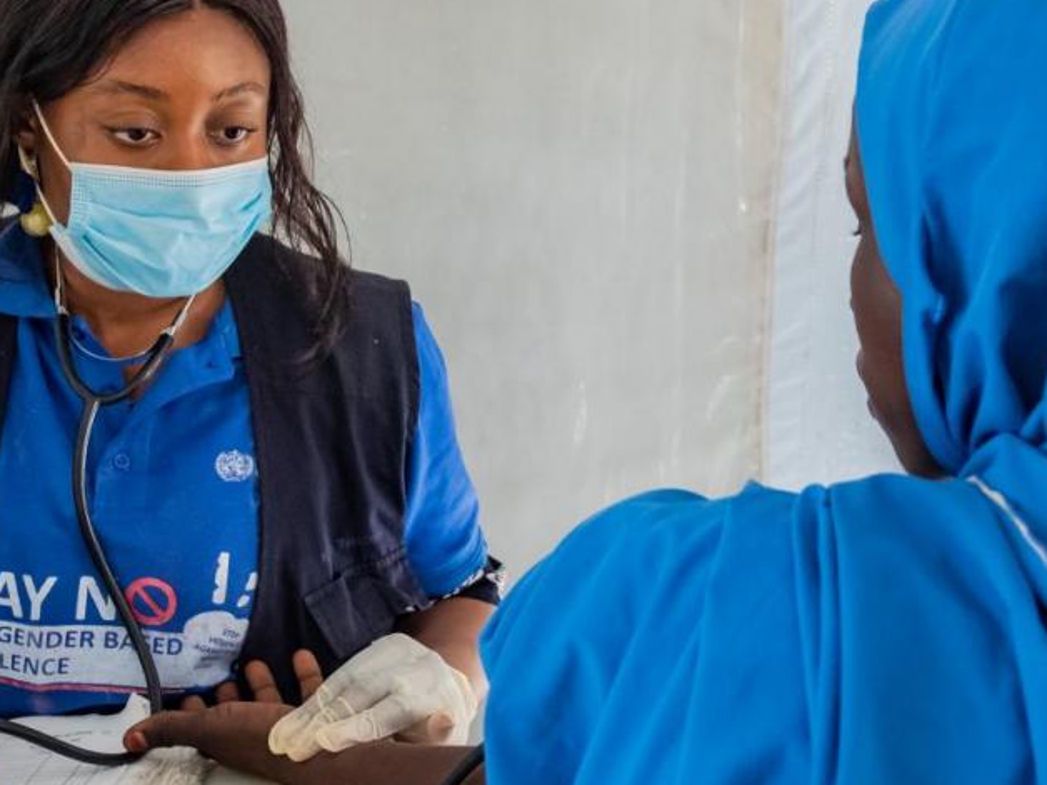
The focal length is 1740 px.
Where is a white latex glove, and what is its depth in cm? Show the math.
Pixel: (380, 702)
Endpoints: (267, 734), (467, 680)
Span in the image = √((467 - 267)² + (734 - 680)²) = 207 px
Real span ≈ 13.3 cm
Distance = focal length × real span / span in the image = 1740 × 13.3 / 207 = 111.8 cm
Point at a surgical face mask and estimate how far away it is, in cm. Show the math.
Pixel: (157, 220)
Endpoints: (49, 219), (264, 222)
Span in the image = √((264 - 49)² + (222 - 219)²) = 215 px
Real span ≈ 14.5 cm
Distance = focal length × real span / span in the image = 1740 × 14.5 / 215 = 117.3 cm
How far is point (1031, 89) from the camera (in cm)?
73.9
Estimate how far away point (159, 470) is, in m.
1.198
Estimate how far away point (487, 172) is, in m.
1.484
